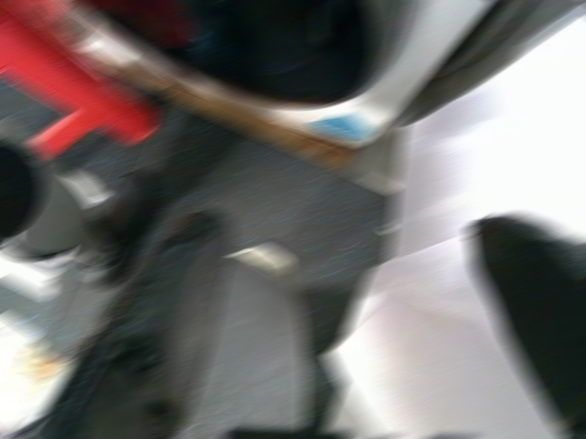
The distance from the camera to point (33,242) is 34.8 centimeters.
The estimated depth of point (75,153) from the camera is 67.1 centimeters.
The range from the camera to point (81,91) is 50.0 centimeters.
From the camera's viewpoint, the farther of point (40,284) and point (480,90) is point (40,284).
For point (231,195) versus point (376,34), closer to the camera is point (376,34).
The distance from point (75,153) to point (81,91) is 21.1 centimeters.
